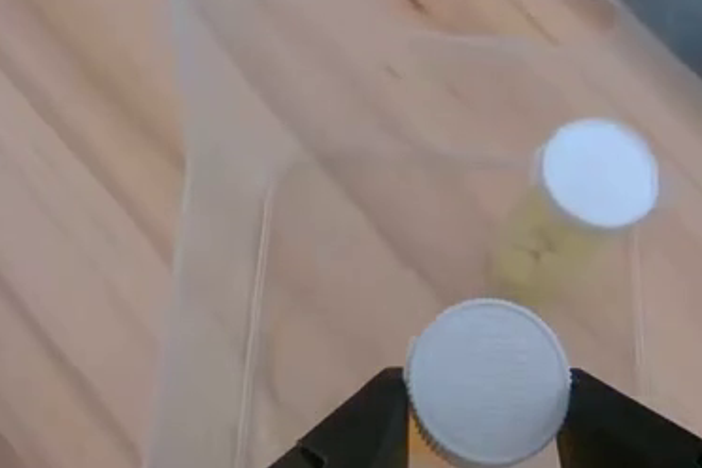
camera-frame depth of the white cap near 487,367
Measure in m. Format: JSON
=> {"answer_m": 0.089}
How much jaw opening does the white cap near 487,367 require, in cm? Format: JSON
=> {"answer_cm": 2.4}
